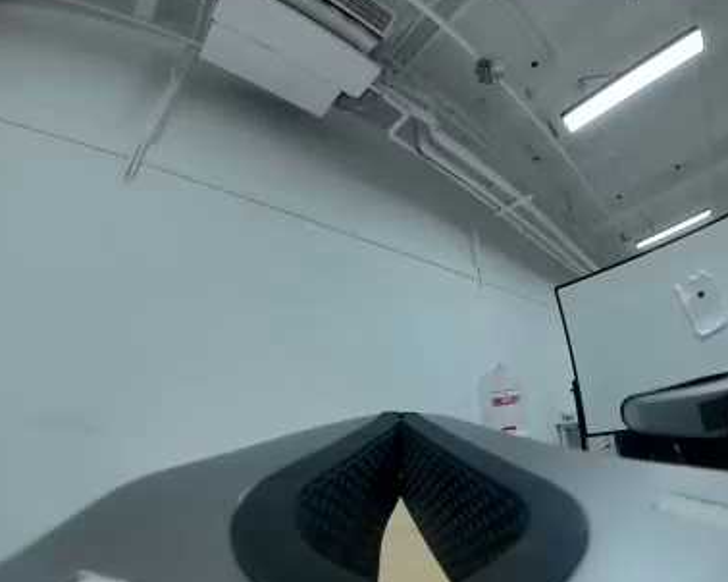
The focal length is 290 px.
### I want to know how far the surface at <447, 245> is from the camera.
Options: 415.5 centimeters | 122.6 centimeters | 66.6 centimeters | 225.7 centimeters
225.7 centimeters

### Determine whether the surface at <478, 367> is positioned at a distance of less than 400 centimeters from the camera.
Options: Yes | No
Yes

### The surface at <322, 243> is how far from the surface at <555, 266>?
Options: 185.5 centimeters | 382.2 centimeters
382.2 centimeters

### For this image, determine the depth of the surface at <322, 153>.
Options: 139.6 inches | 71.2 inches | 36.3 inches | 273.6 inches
71.2 inches

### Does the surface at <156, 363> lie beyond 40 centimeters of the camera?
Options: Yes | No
Yes

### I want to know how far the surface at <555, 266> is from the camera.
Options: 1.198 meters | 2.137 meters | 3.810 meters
3.810 meters

